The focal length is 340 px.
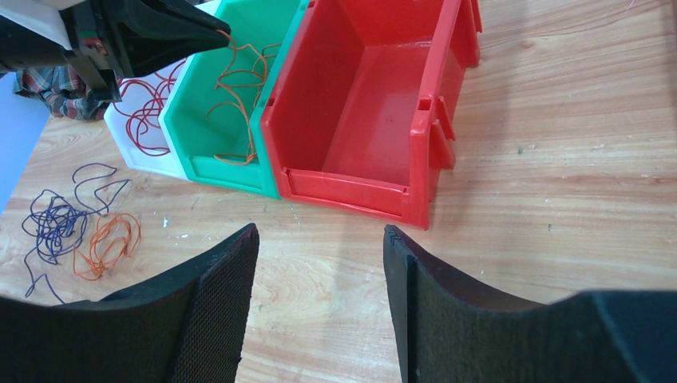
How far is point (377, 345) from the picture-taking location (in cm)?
22.8

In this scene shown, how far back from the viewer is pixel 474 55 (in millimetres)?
256

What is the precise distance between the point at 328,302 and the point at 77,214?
43.3 centimetres

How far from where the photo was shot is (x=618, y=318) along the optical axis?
32 millimetres

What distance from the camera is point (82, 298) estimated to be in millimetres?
406

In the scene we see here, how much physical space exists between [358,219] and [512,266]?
111mm

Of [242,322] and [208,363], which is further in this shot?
[242,322]

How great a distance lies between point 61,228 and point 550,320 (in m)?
0.615

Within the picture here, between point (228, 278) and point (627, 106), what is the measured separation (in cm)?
25.0

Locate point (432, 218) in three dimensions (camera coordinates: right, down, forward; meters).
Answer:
(0.068, 0.020, 0.242)

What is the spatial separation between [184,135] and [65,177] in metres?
0.378

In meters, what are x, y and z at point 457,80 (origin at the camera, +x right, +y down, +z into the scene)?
(0.091, -0.081, 0.254)

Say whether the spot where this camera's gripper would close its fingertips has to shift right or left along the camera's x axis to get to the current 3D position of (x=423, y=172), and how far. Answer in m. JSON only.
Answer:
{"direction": "right", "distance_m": 0.056}

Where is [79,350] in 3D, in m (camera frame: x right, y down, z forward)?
(-0.036, 0.023, 0.048)

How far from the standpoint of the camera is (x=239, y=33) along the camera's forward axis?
35.0 cm

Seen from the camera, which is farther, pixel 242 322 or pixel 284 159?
pixel 284 159

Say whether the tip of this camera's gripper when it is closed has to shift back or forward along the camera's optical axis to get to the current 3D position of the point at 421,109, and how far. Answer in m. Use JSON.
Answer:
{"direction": "forward", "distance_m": 0.041}

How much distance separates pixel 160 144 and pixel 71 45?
0.803 ft

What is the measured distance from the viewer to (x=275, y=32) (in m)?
0.349

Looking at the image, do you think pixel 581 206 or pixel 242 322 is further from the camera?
pixel 581 206

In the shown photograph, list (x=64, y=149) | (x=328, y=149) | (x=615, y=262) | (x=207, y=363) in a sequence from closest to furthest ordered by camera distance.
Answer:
1. (x=207, y=363)
2. (x=615, y=262)
3. (x=328, y=149)
4. (x=64, y=149)

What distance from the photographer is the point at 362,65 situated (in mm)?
323

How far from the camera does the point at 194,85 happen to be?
0.319m

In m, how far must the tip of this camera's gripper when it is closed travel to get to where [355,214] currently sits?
0.125

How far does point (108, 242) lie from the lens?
16.67 inches

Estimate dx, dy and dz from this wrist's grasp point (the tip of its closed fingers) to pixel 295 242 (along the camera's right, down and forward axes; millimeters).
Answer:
(-28, 25, 141)

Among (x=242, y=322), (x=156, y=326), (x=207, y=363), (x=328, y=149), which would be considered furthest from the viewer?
(x=328, y=149)
